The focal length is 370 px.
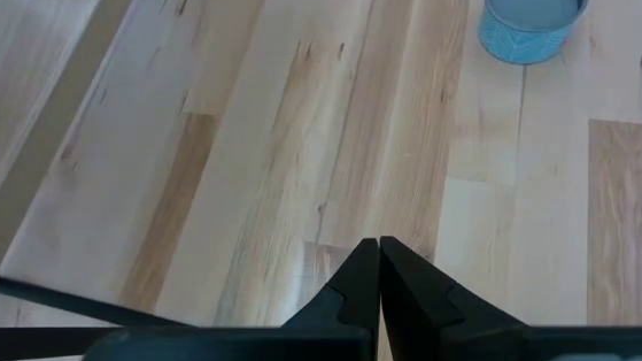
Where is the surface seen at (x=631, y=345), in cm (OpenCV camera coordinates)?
(2.9, 1.6, 3.3)

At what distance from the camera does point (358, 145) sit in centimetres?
26.7

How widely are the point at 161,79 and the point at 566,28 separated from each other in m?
0.31

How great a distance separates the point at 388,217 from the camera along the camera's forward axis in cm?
24.4

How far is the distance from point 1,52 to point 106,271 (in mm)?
268

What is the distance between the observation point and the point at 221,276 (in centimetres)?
25.3

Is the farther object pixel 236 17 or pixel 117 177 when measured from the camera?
pixel 236 17

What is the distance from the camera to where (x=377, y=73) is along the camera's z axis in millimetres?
286

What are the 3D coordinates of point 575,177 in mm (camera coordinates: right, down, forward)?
(163, -2, 227)

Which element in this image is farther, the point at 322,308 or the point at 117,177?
the point at 117,177

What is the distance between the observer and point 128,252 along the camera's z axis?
27.5 centimetres

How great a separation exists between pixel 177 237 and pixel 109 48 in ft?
0.67

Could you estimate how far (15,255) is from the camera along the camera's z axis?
29.4cm

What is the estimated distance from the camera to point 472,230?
230mm

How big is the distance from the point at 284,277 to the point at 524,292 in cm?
14.8

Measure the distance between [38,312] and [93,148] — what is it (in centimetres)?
12.8

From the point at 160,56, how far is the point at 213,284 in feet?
0.69

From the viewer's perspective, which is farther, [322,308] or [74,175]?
[74,175]

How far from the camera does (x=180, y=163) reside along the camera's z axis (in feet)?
0.96

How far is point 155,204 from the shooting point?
0.28 metres

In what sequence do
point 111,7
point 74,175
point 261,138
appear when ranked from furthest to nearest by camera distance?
1. point 111,7
2. point 74,175
3. point 261,138

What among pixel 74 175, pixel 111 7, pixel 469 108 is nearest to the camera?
pixel 469 108

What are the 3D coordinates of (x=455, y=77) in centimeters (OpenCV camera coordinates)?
(9.9, -7.6, 27.0)
